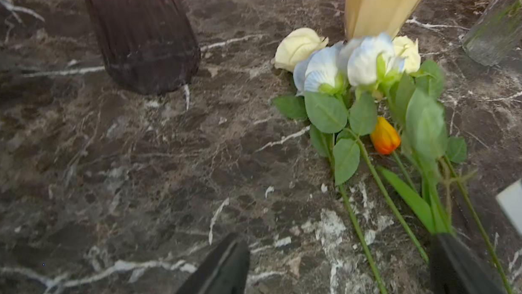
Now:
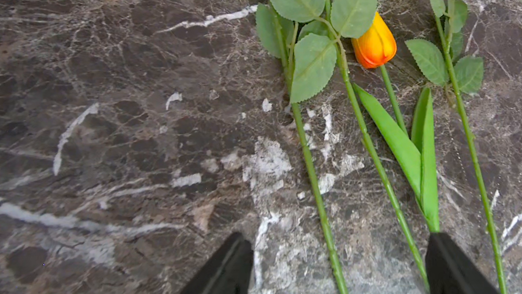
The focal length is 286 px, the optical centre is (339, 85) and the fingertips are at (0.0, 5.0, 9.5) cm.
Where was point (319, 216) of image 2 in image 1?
[368, 260]
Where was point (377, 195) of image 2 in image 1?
[407, 243]
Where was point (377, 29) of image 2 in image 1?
[384, 128]
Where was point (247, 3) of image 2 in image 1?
[303, 125]
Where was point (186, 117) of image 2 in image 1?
[277, 201]
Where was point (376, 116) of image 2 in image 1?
[395, 186]
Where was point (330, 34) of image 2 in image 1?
[352, 136]
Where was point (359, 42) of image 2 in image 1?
[375, 138]
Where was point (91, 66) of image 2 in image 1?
[223, 176]
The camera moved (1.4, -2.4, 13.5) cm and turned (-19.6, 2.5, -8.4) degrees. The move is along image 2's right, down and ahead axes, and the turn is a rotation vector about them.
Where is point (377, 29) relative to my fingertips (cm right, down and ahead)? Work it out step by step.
In image 1: (384, 128)
Lens distortion: small
With the camera's turn undone = (384, 128) rotated by (19.6, -2.5, 8.4) degrees = (372, 35)
Shift in y = 35 - 29 = 6 px, too small to triangulate
Estimated depth ≈ 22.4 cm
Right of the camera ≈ 3.0 cm
Down from the camera ≈ -4.2 cm
Offset = (right, down, depth) - fingertips = (3.0, -4.2, 22.4) - (0.0, 5.0, 9.5) = (3.0, -9.2, 12.9) cm
Between the fingers? no
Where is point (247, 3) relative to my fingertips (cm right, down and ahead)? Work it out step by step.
In image 1: (303, 125)
Lens distortion: small
With the camera's turn undone = (303, 125) rotated by (19.6, -2.5, 8.4) degrees = (291, 20)
Shift in x = 291 - 247 = 44 px
Pixels from centre = 291 - 339 = -48 px
Depth = (focal length * move right - pixels from centre * move ahead) / shift = (286 * 1.4 - (-48) * 13.5) / 44 = (400.4 - (-648)) / 44 = 1048.4 / 44 = 23.8 cm
Right of the camera ≈ -7.7 cm
Down from the camera ≈ -6.5 cm
Offset = (right, down, depth) - fingertips = (-7.7, -6.5, 23.8) - (0.0, 5.0, 9.5) = (-7.7, -11.5, 14.3) cm
Between the fingers? no
